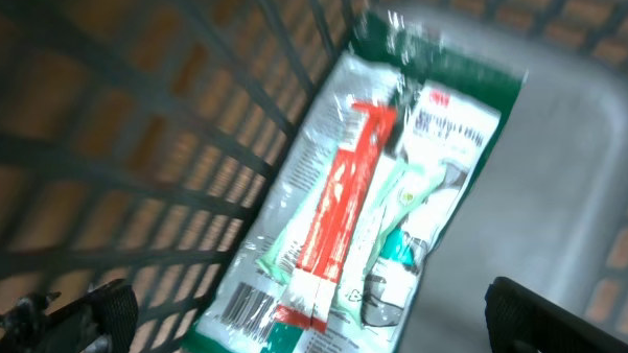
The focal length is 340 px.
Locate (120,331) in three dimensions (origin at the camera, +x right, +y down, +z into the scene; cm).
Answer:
(-4.6, 3.7, 8.0)

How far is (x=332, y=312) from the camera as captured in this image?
23.6 centimetres

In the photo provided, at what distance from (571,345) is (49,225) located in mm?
147

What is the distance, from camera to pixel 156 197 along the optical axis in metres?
0.16

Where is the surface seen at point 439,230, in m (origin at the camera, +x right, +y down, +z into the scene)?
(0.087, 0.037, 0.234)

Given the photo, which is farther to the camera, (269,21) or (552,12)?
(552,12)

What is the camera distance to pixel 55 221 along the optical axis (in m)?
0.12

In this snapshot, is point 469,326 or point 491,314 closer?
point 491,314

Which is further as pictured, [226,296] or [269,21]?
[226,296]

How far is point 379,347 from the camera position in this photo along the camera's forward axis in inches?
8.90

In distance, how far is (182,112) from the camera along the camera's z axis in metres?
0.15

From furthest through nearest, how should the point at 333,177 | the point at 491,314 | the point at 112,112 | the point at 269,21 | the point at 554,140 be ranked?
the point at 554,140, the point at 333,177, the point at 269,21, the point at 112,112, the point at 491,314

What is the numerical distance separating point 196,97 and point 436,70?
0.19m

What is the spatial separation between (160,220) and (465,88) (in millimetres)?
228

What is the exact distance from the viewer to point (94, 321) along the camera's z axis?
0.236 ft

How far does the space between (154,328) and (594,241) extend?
11.33 inches

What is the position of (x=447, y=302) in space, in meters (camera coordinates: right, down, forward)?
(0.094, 0.089, 0.238)

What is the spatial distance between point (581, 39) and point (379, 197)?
0.589ft

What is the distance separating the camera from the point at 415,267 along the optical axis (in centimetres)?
22.8

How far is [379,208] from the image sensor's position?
214 millimetres

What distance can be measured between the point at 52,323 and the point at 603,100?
33.0 cm

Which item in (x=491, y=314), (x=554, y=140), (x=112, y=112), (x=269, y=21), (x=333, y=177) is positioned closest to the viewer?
(x=491, y=314)

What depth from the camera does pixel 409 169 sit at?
22.0 centimetres
